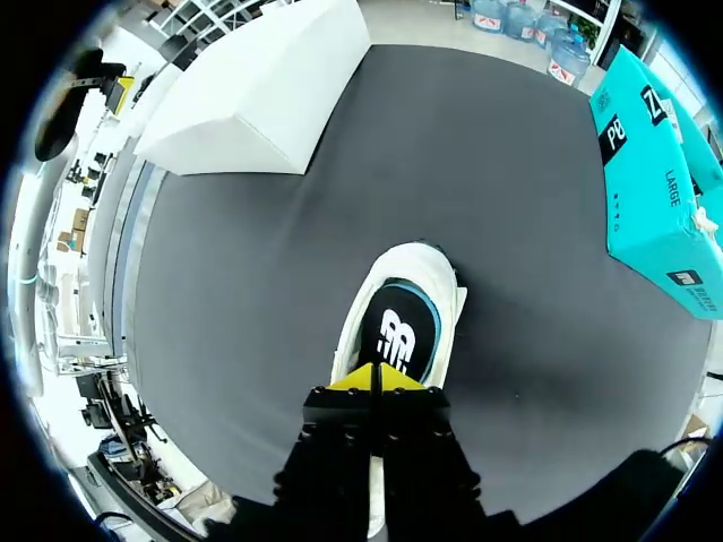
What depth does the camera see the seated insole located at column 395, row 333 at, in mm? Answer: 146 mm
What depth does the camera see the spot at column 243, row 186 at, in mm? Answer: 313 mm
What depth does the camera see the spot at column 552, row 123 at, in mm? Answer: 197 mm
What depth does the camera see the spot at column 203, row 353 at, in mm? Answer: 310 mm
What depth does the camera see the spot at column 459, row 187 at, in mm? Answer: 228 mm
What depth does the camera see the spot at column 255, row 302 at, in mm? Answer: 284 mm
